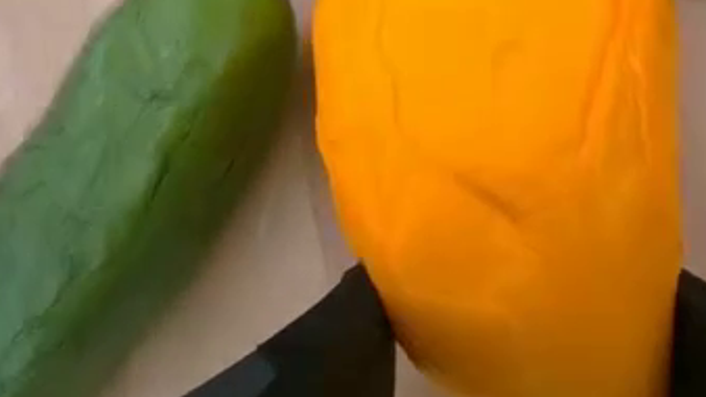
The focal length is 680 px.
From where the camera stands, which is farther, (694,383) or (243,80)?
(243,80)

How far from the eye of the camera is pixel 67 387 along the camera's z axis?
12.7 cm

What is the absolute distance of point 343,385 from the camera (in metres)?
0.07

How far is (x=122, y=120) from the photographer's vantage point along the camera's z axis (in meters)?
0.12

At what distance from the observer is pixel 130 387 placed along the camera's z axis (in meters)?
0.15

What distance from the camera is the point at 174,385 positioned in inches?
5.78

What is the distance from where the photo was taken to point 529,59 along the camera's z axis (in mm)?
80

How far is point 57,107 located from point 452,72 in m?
0.08

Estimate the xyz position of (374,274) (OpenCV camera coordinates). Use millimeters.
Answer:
(3, 10, 93)

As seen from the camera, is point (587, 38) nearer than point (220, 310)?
Yes

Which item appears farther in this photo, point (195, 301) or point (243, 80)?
point (195, 301)

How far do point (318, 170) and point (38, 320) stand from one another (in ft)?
0.18

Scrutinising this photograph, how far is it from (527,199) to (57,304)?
0.08 meters

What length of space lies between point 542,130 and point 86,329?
3.46 inches

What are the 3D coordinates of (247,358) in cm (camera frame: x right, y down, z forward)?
(-1.1, 1.7, 7.7)

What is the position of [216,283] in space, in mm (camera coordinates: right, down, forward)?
(-28, 18, 147)

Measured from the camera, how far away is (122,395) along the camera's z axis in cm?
15.0

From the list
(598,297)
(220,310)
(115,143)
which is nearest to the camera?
(598,297)

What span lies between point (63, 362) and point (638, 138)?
0.332 ft

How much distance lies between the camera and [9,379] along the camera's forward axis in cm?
12.1

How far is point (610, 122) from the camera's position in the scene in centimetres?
7.8

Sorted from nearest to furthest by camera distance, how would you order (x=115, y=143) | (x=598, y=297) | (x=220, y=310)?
(x=598, y=297)
(x=115, y=143)
(x=220, y=310)
